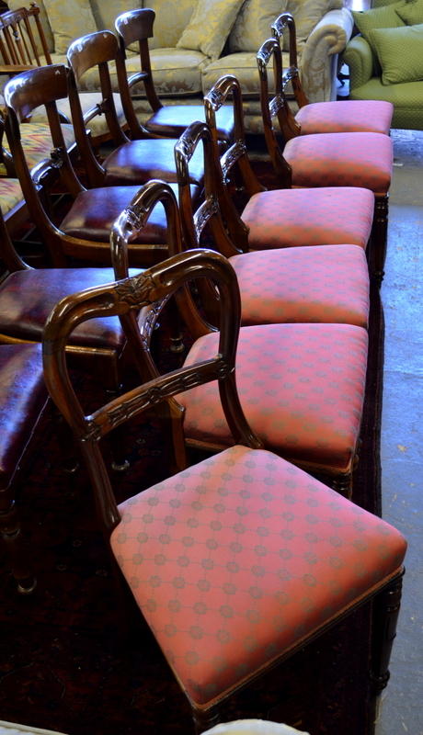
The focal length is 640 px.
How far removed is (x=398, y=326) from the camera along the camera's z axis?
6.78ft

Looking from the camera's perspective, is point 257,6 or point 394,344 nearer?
point 394,344

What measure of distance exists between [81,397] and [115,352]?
56 cm

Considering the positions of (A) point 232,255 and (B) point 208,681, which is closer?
(B) point 208,681

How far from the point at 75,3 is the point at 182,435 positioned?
3352 millimetres

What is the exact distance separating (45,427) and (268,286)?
0.77 metres

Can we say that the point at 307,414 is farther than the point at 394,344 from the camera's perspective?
No

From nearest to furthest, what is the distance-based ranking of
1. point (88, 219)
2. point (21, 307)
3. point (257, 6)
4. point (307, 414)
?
point (307, 414), point (21, 307), point (88, 219), point (257, 6)

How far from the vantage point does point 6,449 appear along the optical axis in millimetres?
1179

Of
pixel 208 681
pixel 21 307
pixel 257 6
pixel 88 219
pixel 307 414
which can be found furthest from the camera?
pixel 257 6

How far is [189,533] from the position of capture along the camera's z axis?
958mm

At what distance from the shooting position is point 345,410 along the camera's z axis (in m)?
1.17

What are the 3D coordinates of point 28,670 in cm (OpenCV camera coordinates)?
(-35, 58, 123)

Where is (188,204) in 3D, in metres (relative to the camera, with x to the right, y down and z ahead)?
(-0.05, -0.33, 1.30)

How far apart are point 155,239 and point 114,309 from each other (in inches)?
37.9

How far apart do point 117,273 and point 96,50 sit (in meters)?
1.34

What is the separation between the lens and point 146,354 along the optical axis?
3.59ft

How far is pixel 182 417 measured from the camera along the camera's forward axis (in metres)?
1.21

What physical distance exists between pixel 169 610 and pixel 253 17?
10.8 feet

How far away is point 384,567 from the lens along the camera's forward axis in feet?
3.10

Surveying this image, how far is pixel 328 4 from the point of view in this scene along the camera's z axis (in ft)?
10.7

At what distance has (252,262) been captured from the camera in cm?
162

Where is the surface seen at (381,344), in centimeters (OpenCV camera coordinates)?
(53, -7, 198)
